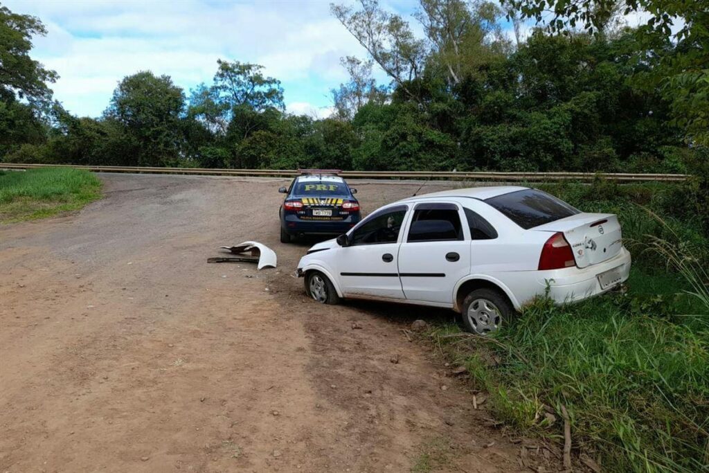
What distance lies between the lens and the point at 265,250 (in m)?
9.89

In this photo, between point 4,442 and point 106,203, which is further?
point 106,203

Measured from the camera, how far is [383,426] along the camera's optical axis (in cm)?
380

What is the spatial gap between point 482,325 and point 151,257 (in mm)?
7518

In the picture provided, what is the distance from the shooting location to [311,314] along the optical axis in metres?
6.64

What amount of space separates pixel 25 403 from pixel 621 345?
16.1ft

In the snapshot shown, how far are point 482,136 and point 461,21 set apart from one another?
1182 centimetres

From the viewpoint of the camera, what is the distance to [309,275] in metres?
7.65

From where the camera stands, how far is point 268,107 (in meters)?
42.8

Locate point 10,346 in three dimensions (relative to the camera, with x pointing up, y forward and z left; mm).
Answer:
(-1136, 5230, 3547)

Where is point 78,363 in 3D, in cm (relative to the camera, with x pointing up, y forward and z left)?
(-119, 475, 258)

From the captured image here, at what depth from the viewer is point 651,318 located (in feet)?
16.5

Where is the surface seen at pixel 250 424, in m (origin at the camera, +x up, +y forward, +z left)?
(-1.38, 3.73, 0.77)

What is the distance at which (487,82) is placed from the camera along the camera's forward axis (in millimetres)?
33250

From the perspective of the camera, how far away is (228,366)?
475 cm

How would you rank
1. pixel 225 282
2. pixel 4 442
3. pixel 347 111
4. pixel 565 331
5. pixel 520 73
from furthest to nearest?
pixel 347 111 → pixel 520 73 → pixel 225 282 → pixel 565 331 → pixel 4 442

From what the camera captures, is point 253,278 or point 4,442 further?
point 253,278

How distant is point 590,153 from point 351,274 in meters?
25.0

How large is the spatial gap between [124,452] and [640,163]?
2795 centimetres

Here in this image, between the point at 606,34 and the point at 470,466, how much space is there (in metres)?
40.4

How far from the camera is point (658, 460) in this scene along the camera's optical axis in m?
3.10

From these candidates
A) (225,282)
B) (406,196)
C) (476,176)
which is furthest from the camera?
(476,176)

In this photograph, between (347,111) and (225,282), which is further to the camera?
(347,111)
